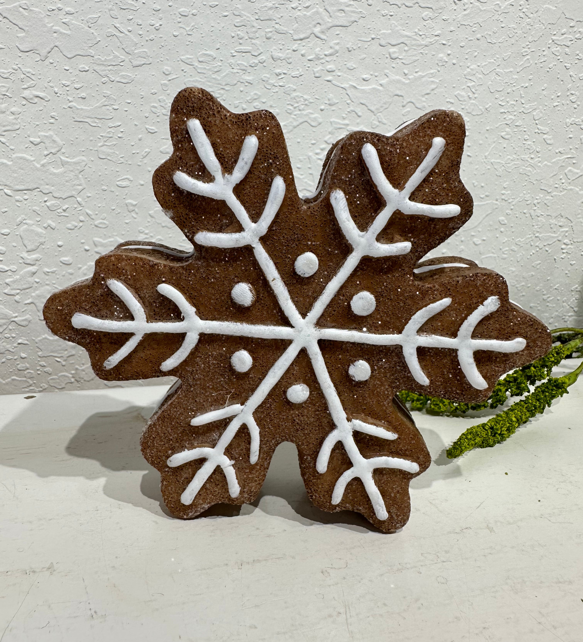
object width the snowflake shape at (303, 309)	16.7 centimetres
